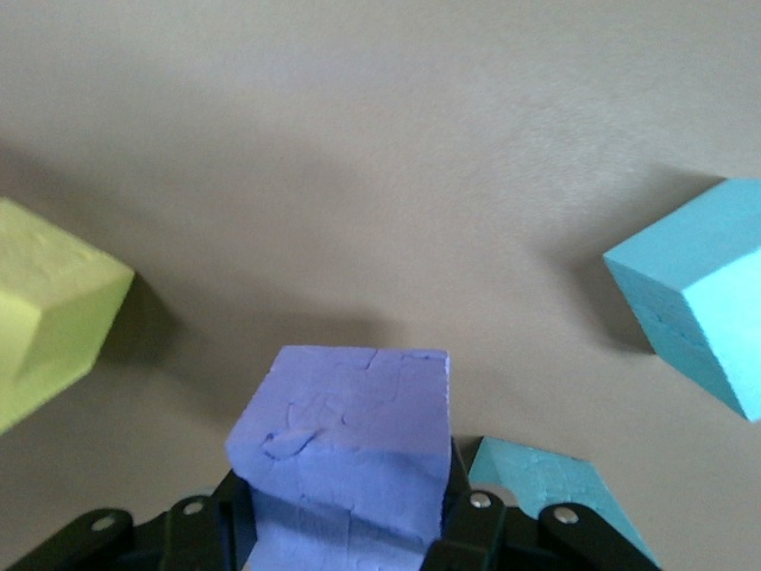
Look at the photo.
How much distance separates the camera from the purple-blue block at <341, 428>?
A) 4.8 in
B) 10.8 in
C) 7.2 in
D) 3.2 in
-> A
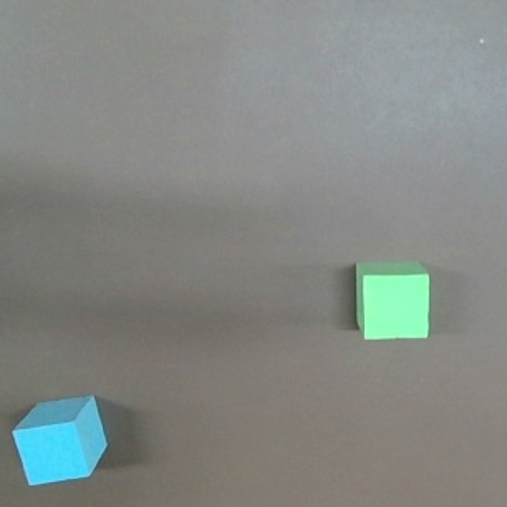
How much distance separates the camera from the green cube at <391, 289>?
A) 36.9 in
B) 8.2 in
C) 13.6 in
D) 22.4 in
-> D
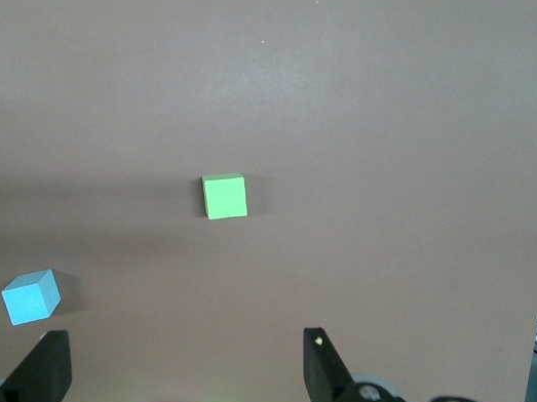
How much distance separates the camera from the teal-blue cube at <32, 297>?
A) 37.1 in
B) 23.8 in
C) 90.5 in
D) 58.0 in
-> B
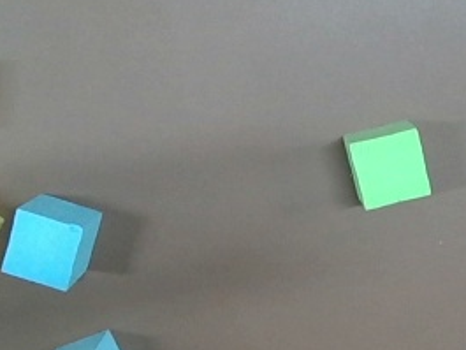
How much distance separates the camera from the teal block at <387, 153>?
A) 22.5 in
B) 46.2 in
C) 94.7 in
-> A
